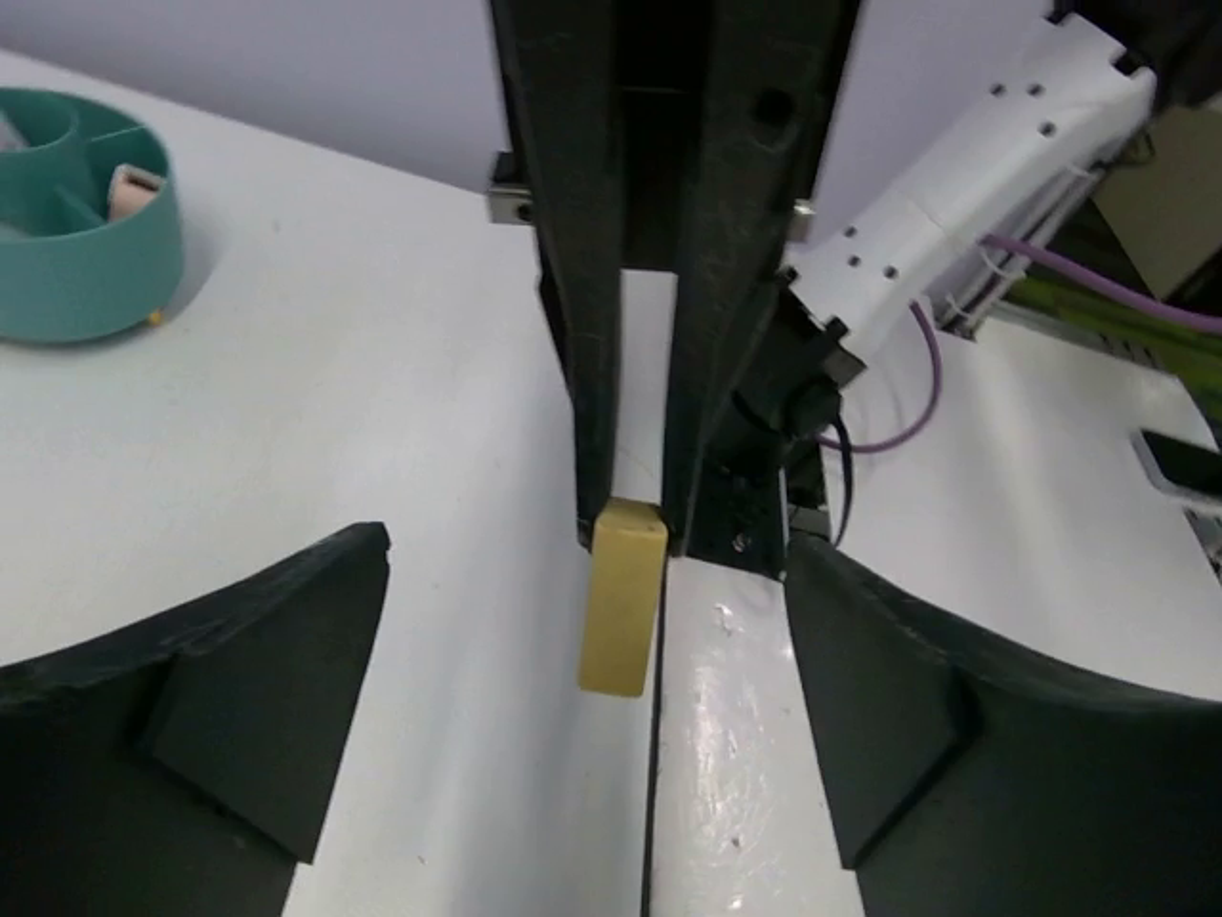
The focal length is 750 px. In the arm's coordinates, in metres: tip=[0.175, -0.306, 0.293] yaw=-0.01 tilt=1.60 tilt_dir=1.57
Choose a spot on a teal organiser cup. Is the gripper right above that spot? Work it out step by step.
Teal organiser cup: pixel (83, 277)
Spot straight below the gripper: (580, 549)
Offset right in the picture ≈ -0.256 m
Offset up in the picture ≈ 0.269 m
Picture right, in the arm's axes = (cos(yaw), sin(yaw)) = (cos(-0.01), sin(-0.01)) = (1.000, -0.010)
Picture up, in the arm's axes = (-sin(yaw), cos(yaw)) = (0.010, 1.000)
Move = offset right × picture right + offset up × picture up = -0.256 × (1.000, -0.010) + 0.269 × (0.010, 1.000) = (-0.253, 0.272) m
Goal = tip + move = (0.175, -0.306) + (-0.253, 0.272) = (-0.078, -0.034) m
Distance to move = √((-0.253)² + 0.272²) = 0.371 m
Lined up (within 0.02 m)? 0.371 ≥ 0.02, so no
